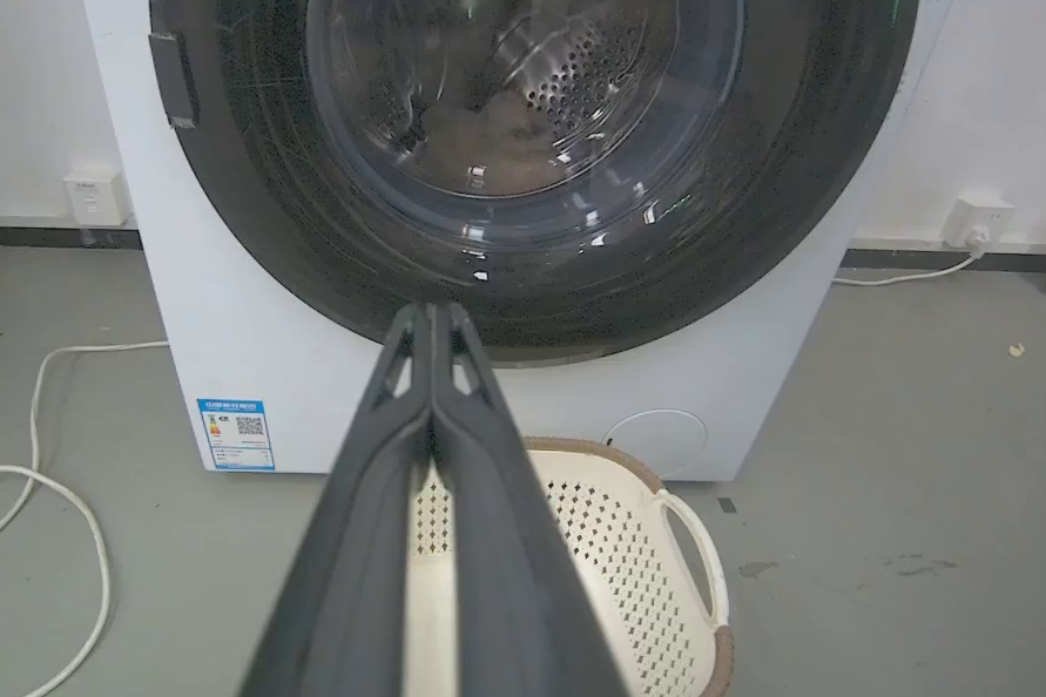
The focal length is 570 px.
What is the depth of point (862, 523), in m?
0.65
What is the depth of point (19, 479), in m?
0.67
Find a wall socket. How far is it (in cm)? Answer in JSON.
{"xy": [984, 212], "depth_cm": 104.1}
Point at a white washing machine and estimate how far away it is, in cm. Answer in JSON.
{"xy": [519, 95], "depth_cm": 45.7}
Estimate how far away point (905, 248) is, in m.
1.09
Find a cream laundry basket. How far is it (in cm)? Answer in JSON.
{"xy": [613, 506], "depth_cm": 54.5}
